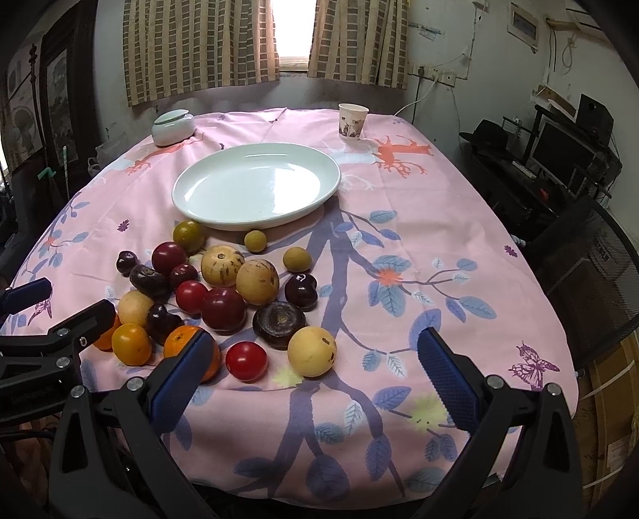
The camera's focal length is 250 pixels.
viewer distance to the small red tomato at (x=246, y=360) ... 0.162 metres
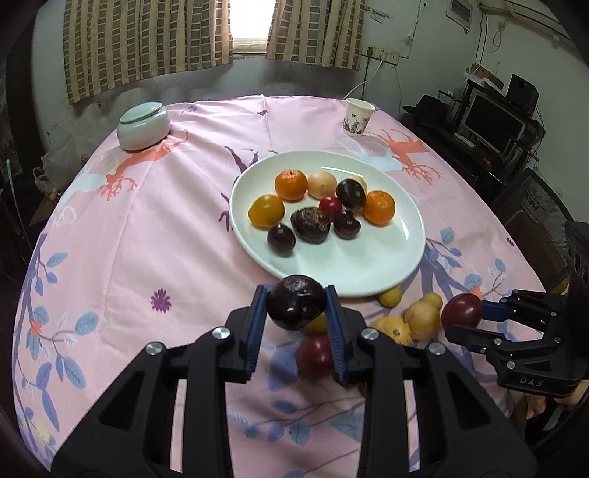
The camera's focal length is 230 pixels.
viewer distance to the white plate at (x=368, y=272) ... 0.248 metres
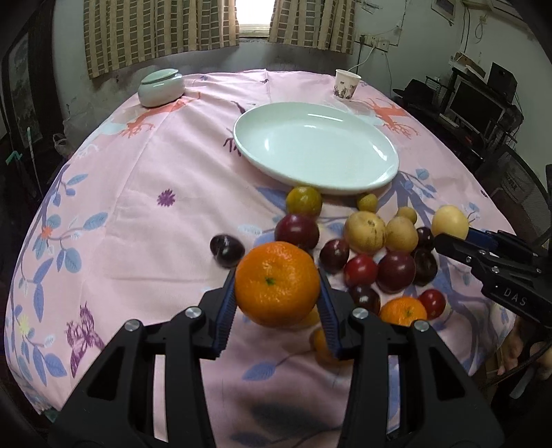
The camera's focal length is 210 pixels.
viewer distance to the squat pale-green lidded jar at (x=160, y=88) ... 0.410 metres
